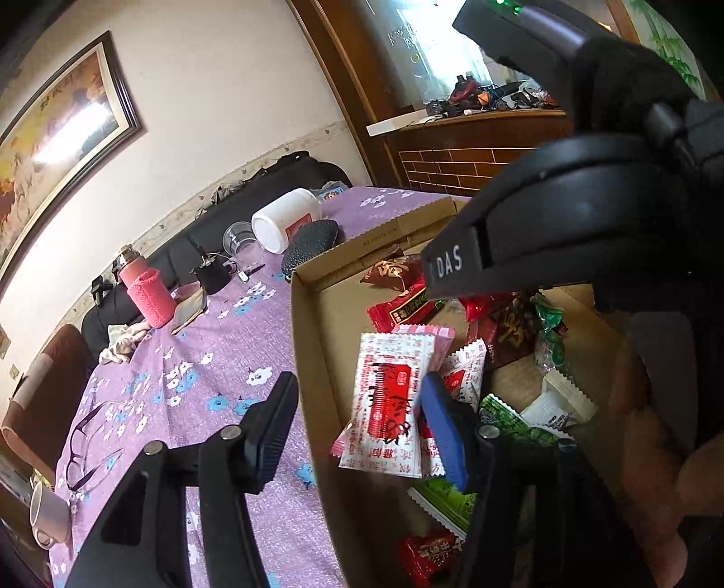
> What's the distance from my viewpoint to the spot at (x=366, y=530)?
10.6 centimeters
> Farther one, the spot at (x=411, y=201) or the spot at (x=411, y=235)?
the spot at (x=411, y=201)
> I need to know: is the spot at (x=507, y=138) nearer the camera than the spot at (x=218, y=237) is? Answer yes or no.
yes
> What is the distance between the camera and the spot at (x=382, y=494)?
12.1 centimeters
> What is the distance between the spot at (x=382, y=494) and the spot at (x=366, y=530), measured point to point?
2.2 centimeters
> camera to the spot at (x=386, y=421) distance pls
11.7 centimeters
